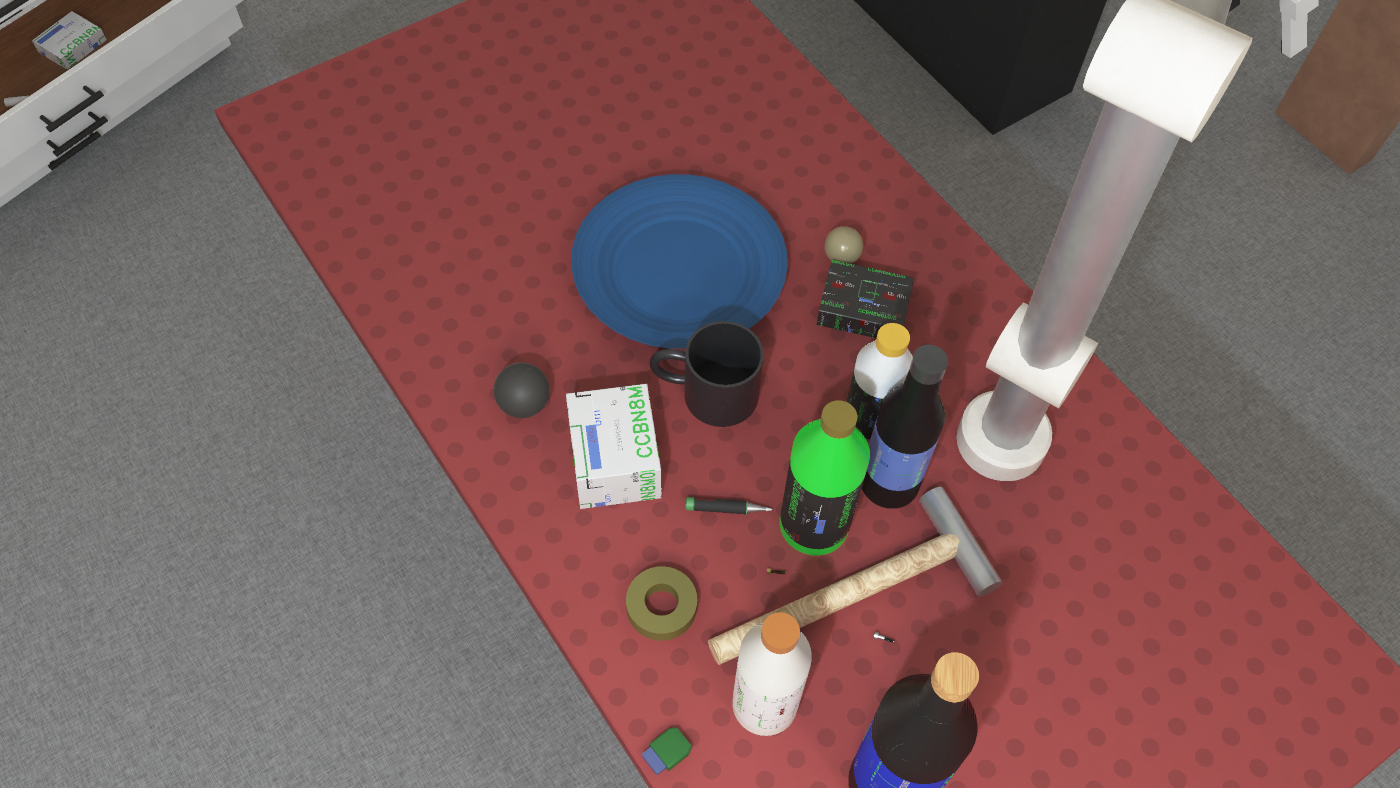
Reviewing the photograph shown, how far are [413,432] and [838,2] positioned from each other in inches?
48.53

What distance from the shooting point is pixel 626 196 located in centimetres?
144.7

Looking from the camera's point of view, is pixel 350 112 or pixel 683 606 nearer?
pixel 683 606

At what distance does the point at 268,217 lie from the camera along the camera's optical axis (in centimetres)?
226.4

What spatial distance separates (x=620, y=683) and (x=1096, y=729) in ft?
1.429

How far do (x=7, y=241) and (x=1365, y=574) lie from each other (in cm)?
229.3

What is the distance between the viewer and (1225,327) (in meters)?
2.192

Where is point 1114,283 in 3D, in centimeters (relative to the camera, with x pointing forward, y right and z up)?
(223.3, 71.9, 19.2)

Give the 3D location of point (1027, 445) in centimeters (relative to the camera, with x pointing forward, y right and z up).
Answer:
(127.9, 32.6, -5.1)

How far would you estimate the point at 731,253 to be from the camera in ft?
4.693

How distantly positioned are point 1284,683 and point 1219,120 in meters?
1.530

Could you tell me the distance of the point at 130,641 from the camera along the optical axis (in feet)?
6.122

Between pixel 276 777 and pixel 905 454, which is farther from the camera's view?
pixel 276 777

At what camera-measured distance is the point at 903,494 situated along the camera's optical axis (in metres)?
1.253

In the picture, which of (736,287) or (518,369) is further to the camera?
(736,287)

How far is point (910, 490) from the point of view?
49.25 inches

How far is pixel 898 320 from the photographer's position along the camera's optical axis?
53.55 inches
